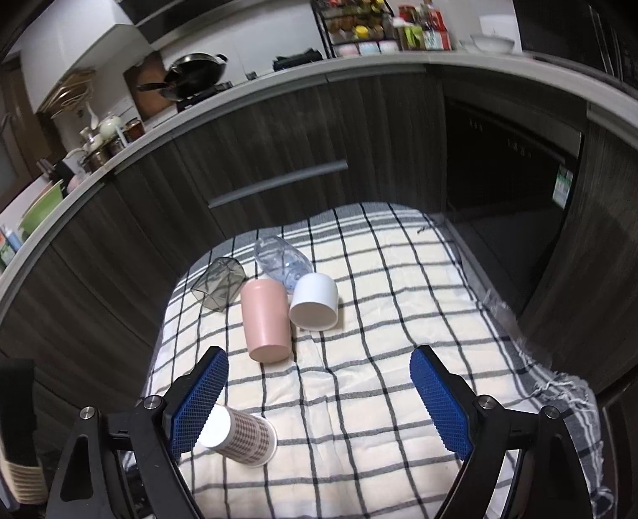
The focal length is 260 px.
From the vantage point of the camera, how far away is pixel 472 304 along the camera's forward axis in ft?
1.06

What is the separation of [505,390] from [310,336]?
280 mm

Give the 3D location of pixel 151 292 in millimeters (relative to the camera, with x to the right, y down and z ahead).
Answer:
(-777, 138, 1000)

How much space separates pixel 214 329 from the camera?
16.22 inches

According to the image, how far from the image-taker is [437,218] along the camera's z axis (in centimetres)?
109.1

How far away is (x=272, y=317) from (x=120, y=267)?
909 millimetres

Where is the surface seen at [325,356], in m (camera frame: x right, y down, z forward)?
(0.009, 0.132, 0.333)

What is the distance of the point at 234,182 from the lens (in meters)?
0.94

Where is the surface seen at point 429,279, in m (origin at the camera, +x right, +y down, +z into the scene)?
(0.174, 0.030, 0.380)

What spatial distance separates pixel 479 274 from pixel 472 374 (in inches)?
28.53

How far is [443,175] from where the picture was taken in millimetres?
951

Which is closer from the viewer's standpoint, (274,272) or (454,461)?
(454,461)

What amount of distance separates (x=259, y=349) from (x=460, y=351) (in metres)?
0.26

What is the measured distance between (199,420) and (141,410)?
0.077 feet

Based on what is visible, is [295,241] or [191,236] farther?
[191,236]

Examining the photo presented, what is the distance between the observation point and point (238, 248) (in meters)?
0.57

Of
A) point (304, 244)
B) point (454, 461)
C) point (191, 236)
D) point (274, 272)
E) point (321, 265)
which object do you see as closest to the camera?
point (454, 461)

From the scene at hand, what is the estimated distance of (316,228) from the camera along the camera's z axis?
1.797 feet

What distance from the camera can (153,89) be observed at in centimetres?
67.2

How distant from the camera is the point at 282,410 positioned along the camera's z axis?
11.17 inches

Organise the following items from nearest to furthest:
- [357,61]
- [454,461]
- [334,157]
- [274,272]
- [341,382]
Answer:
[454,461] → [341,382] → [274,272] → [357,61] → [334,157]

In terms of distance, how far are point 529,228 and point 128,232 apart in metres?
1.45

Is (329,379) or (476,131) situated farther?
(476,131)
